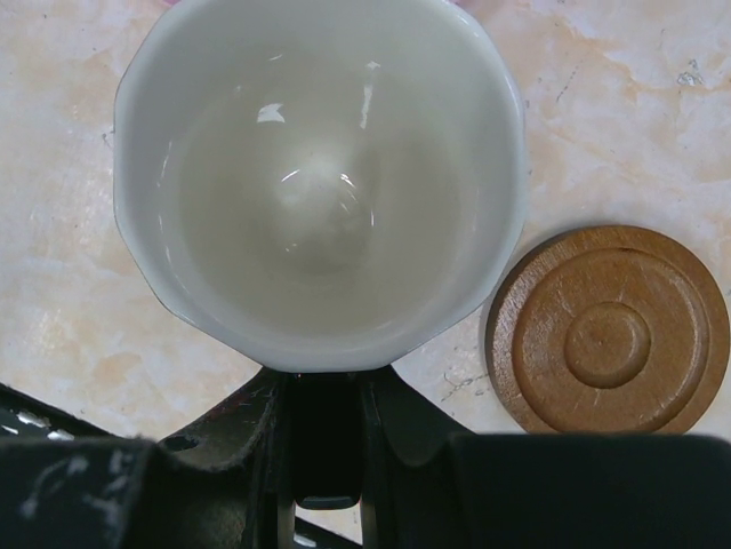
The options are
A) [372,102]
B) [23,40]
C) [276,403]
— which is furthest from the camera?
[23,40]

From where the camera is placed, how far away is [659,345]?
23.1 centimetres

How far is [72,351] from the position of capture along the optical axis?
0.738ft

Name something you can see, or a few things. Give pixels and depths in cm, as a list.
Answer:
- white-lined mug (318, 195): 13.6 cm

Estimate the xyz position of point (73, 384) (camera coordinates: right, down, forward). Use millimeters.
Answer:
(-138, 52, 226)

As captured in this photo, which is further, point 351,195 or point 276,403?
point 351,195

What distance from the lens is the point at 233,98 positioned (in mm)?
113

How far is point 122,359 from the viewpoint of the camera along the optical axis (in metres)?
0.227

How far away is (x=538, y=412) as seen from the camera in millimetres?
231

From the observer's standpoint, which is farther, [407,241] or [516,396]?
[516,396]

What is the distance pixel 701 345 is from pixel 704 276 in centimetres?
3.2

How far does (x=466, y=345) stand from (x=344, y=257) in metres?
0.119

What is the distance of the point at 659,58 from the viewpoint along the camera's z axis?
0.749 ft

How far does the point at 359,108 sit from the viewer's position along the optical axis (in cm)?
12.3

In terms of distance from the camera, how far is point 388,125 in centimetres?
12.4

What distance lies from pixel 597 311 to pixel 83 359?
0.240m

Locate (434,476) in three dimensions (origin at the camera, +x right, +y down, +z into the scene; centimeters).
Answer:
(0.5, 1.3, 3.3)

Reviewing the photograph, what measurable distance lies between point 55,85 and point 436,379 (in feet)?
0.723
